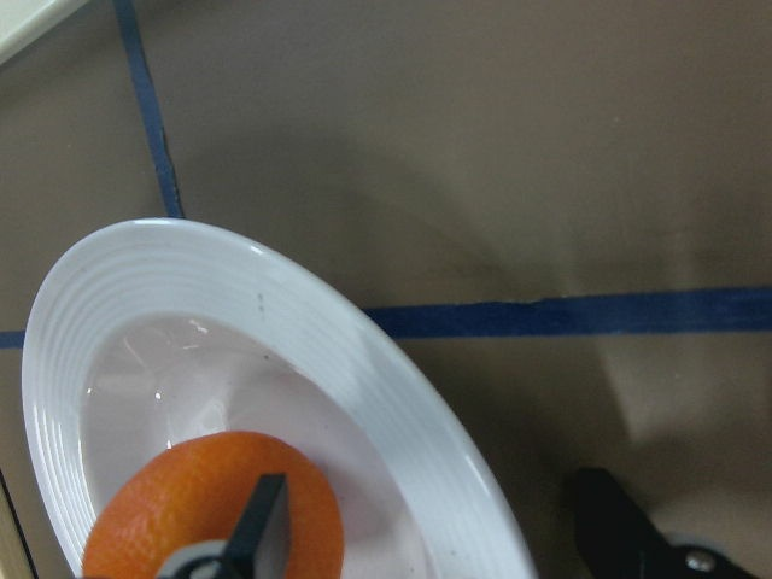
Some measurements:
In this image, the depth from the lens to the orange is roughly 0.148 m.
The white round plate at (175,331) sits 0.095 m from the gripper's fingertips.
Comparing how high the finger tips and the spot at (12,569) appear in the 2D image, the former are higher.
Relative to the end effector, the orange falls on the left.
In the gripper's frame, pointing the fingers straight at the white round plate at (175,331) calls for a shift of 0.081 m to the left and 0.042 m up.
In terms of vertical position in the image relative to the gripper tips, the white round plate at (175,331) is further up.
